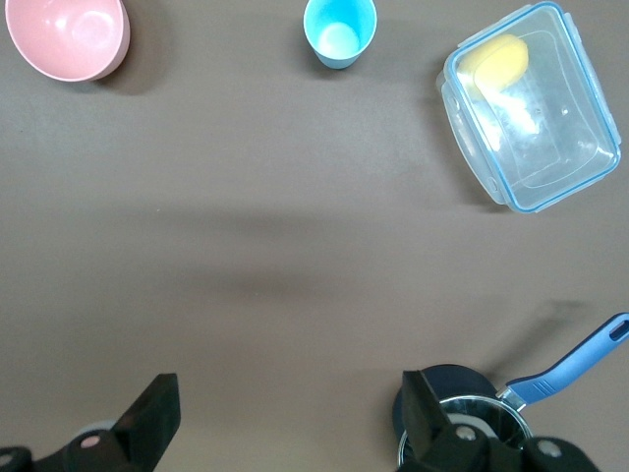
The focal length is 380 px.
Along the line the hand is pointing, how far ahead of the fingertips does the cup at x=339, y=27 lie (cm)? Around 34 cm
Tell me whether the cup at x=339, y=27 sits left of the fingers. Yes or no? No
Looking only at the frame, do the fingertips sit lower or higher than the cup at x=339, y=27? Lower
